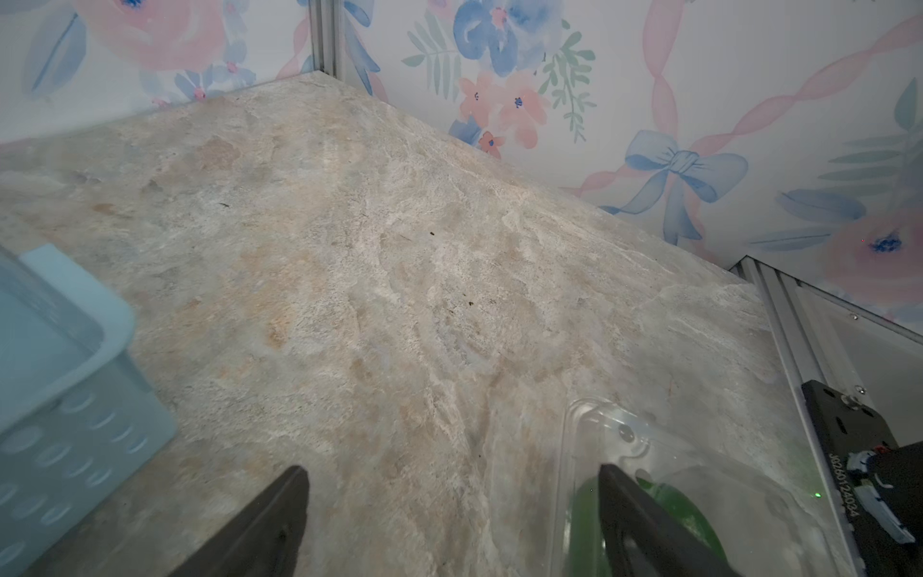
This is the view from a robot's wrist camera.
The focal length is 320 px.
Query: Compute the depth of the light-blue basket at (x=84, y=419) in camera coordinates. A rough figure will do. Say it as you would aloud.
Result: twelve centimetres
Query: Tell me whether the light-blue basket at (x=84, y=419) sits left of the fingers. Yes or no?
Result: yes
